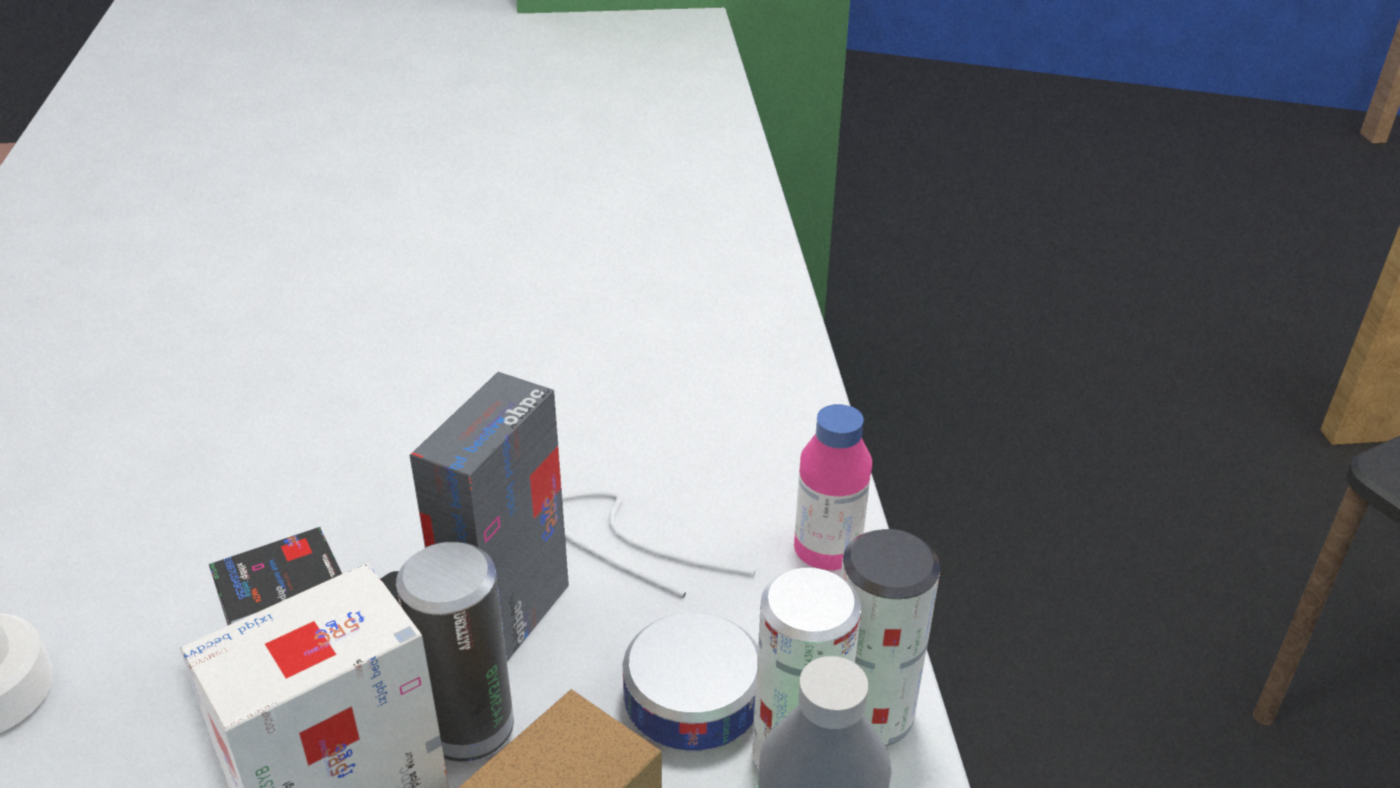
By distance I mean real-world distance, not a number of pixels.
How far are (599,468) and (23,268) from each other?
0.61 metres

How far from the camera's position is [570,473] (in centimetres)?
96.3

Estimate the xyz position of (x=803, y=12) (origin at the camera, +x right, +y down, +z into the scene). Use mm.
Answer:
(137, -505, 1716)

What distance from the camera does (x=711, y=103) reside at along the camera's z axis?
1470mm

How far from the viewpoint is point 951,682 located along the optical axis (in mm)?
1870

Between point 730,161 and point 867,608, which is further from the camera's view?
point 730,161

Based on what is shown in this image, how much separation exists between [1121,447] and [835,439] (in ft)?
5.28

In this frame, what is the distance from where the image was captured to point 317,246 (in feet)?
3.99

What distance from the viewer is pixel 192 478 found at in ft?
3.13

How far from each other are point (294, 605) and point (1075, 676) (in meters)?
1.48

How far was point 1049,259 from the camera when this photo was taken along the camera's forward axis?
2.79 metres

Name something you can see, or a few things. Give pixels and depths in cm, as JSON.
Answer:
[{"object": "bottle", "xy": [832, 488], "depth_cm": 84.1}]

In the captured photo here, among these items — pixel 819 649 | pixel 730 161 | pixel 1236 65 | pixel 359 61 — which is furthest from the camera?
pixel 1236 65

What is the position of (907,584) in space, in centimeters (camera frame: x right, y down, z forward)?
(11.1, 10.2, 69.1)

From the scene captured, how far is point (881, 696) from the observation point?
0.74 m

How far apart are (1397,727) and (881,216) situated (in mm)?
1526

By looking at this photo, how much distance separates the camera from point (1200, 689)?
73.40 inches

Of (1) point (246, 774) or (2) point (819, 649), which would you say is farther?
(2) point (819, 649)
